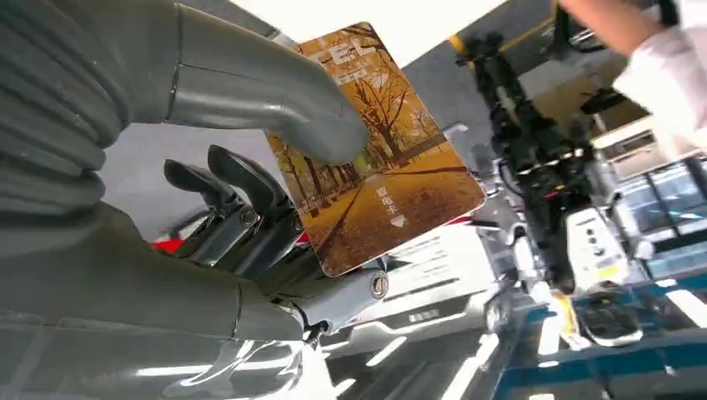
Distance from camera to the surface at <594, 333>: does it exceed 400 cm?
no
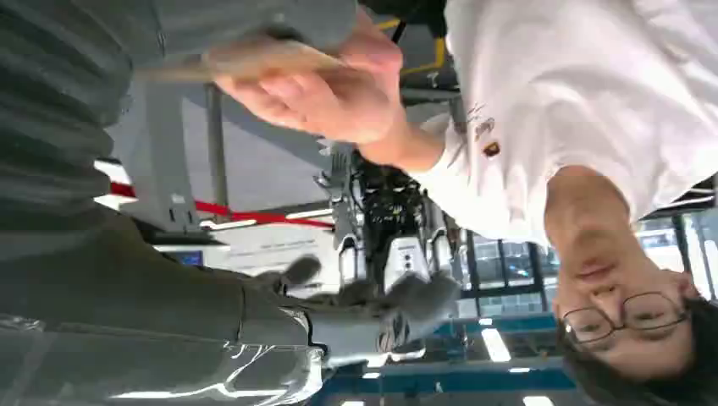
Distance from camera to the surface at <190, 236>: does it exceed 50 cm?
yes
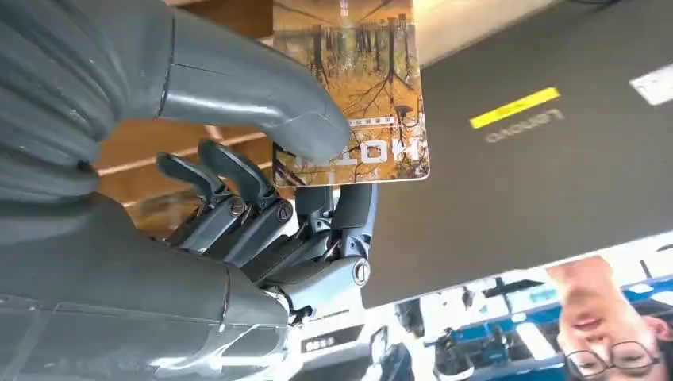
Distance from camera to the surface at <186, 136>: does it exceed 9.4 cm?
yes
